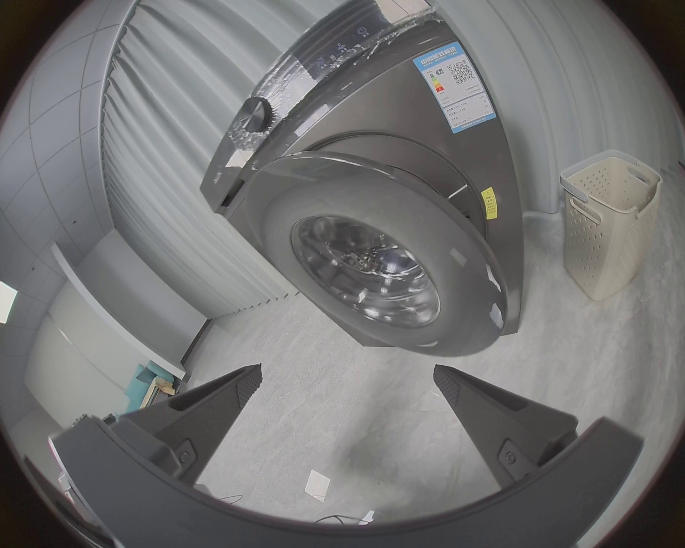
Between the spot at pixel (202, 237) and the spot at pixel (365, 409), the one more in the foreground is the spot at pixel (365, 409).
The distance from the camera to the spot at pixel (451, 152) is 0.206 metres.
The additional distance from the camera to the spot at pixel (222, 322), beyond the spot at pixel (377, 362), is 2.044 metres.
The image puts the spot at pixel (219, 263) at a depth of 1.634 metres.
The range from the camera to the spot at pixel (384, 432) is 0.485 metres.
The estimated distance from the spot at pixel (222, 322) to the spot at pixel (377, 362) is 3.039 metres.
